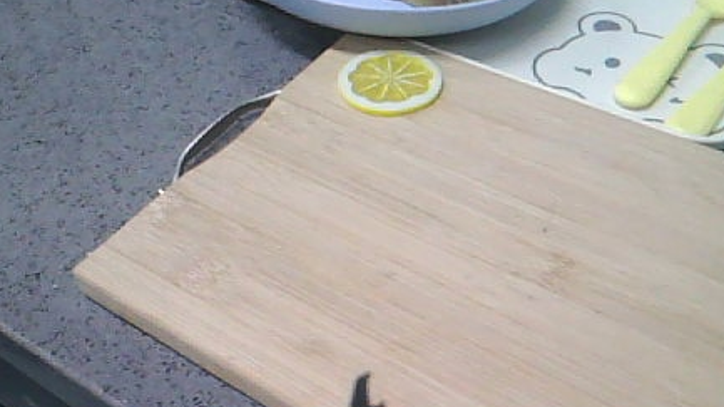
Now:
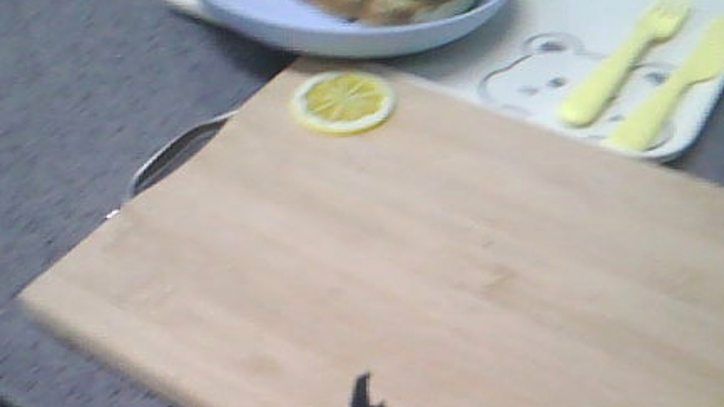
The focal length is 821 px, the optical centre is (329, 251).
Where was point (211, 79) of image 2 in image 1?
[255, 57]
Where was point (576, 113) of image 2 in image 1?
[633, 94]
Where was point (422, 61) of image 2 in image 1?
[471, 39]
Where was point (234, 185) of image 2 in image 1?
[284, 165]
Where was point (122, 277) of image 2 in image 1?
[173, 257]
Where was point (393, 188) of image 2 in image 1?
[446, 170]
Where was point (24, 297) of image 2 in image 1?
[77, 271]
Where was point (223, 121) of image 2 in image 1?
[268, 99]
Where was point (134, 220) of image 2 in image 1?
[184, 197]
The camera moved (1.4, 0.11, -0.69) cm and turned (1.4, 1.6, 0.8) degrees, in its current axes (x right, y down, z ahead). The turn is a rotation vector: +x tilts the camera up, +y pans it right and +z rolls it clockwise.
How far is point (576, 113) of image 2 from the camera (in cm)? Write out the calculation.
Match in image 1: (633, 94)
Lens distortion: small
Corrected for the turn = (633, 94) rotated by (-1.4, -1.6, -0.8) degrees = (604, 112)
Shift in x = 604 - 576 = 28 px
Pixels from centre = 604 - 329 = 275 px
Depth = (focal length · move right - pixels from centre · move ahead) / shift = (821 · 1.4 - 275 · (-0.69)) / 28 = (1149.4 - (-189.75)) / 28 = 1339.15 / 28 = 47.8 cm
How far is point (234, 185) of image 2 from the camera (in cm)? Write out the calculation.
Match in image 1: (284, 165)
Lens distortion: small
Corrected for the turn = (284, 165) rotated by (-1.4, -1.6, -0.8) degrees = (260, 186)
Shift in x = 260 - 234 = 26 px
Pixels from centre = 260 - 329 = -69 px
Depth = (focal length · move right - pixels from centre · move ahead) / shift = (821 · 1.4 - (-69) · (-0.69)) / 26 = (1149.4 - 47.61) / 26 = 1101.79 / 26 = 42.4 cm
